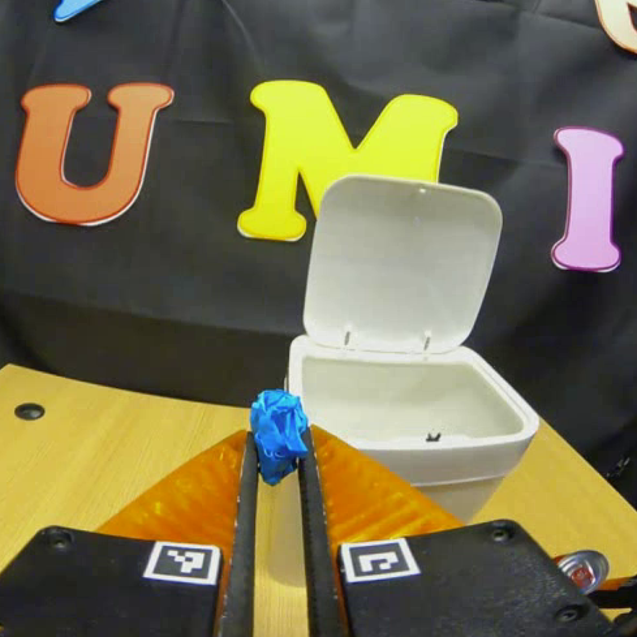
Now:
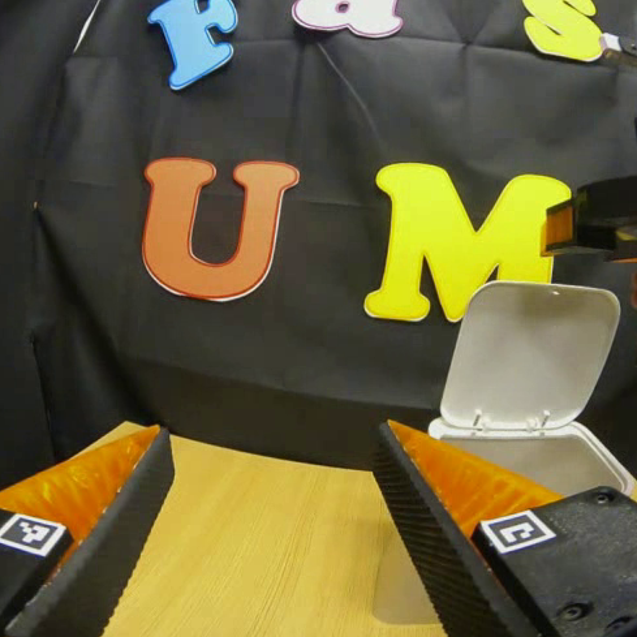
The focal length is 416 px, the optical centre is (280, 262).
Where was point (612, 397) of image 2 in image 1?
[512, 330]
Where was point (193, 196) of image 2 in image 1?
[67, 120]
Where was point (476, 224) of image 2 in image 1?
[354, 141]
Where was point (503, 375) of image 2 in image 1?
[374, 285]
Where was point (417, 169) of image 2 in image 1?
[294, 86]
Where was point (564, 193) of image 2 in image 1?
[450, 114]
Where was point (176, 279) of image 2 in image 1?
[47, 205]
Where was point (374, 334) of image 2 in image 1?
[249, 255]
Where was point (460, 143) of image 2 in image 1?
[341, 63]
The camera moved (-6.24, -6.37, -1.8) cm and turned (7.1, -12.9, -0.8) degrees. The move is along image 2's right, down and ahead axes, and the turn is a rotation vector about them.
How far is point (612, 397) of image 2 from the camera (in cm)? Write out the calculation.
Same point in image 1: (512, 330)
Lens distortion: too large to triangulate
Estimated depth: about 56.0 cm
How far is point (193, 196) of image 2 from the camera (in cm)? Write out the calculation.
Same point in image 1: (67, 120)
Lens distortion: too large to triangulate
Estimated depth: about 74.2 cm
